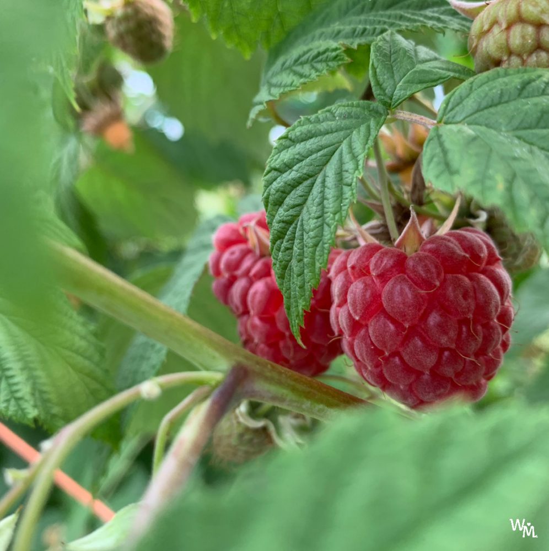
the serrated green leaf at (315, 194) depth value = 11 centimetres.
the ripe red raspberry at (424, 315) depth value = 12 centimetres.
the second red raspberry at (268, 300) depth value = 13 centimetres.
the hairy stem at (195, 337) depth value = 12 centimetres.
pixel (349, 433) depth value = 7 centimetres.
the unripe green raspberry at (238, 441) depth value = 15 centimetres.
